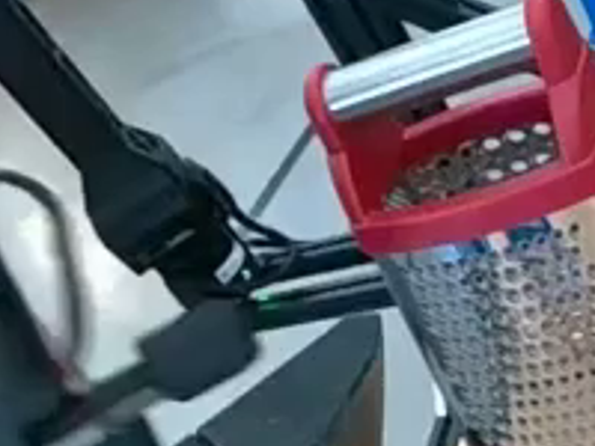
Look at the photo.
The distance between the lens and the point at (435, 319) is 40.3 cm.
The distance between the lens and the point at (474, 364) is 40.9 cm.
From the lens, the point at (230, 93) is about 379.4 cm away.
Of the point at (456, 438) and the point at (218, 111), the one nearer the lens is the point at (456, 438).
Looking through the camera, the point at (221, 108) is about 371.3 cm away.
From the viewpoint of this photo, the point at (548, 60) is 33.6 cm away.
